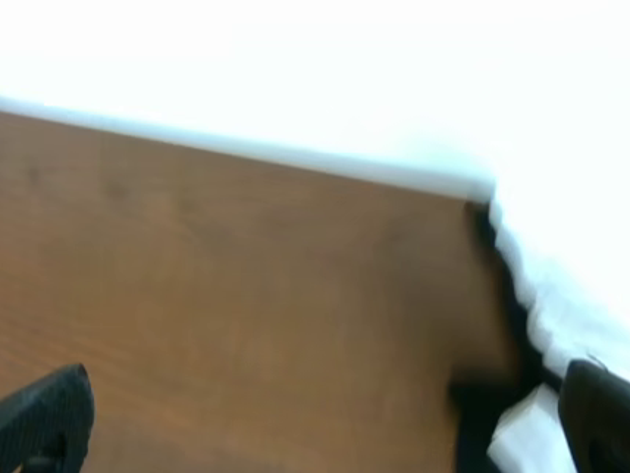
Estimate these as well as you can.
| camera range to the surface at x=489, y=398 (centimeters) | 40.9 |
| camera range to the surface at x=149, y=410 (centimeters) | 42.1 |
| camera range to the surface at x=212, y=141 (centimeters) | 60.7 |
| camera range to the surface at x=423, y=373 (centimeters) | 44.4 |
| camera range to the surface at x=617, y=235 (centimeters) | 51.5 |
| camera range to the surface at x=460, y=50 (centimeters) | 42.8 |
